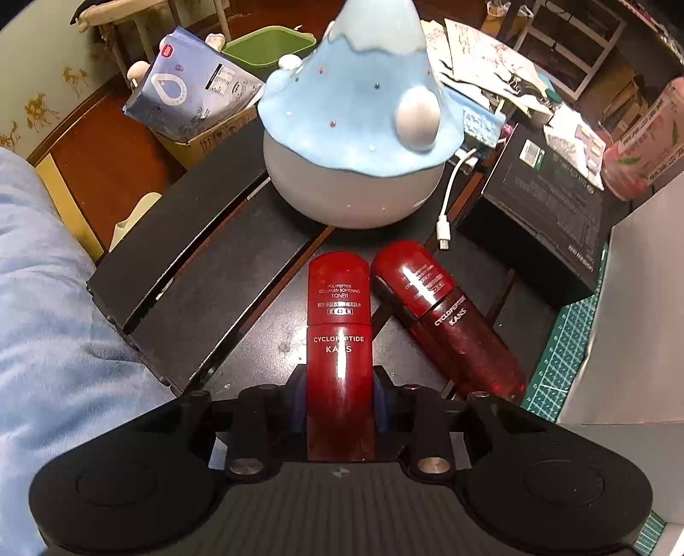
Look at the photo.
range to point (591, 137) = 256 millimeters
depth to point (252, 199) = 203 millimeters
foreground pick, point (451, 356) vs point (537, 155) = Point (451, 356)
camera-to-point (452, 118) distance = 139 millimeters
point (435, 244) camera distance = 203 millimeters
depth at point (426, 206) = 210 millimeters
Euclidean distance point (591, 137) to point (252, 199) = 388 millimeters
